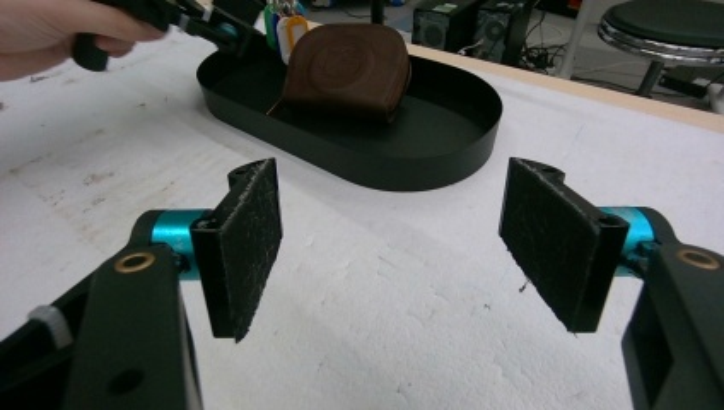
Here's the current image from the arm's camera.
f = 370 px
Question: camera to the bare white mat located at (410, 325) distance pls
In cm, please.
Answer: approximately 18.6 centimetres

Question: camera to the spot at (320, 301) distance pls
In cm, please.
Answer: approximately 19.8 centimetres

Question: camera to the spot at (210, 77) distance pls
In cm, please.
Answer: approximately 37.9 centimetres

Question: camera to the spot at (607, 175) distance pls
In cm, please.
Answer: approximately 26.4 centimetres

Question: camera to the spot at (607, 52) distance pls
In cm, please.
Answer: approximately 193.8 centimetres

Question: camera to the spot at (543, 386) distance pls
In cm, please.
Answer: approximately 16.2 centimetres

